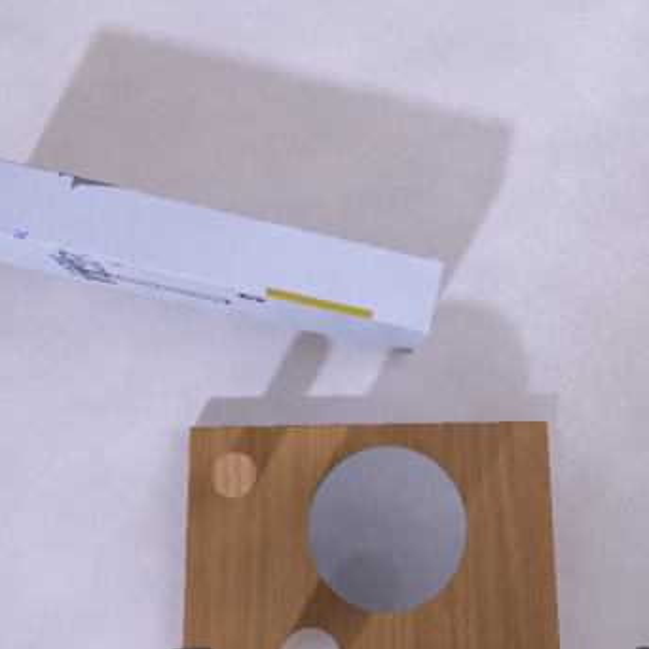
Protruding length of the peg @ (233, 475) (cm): 3 cm
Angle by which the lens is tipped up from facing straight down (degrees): 9 degrees
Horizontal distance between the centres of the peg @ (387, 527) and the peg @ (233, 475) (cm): 5 cm
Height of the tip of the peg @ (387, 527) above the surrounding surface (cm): 4 cm
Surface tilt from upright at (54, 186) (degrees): 90 degrees
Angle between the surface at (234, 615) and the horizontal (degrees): 0 degrees
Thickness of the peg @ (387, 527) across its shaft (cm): 5 cm
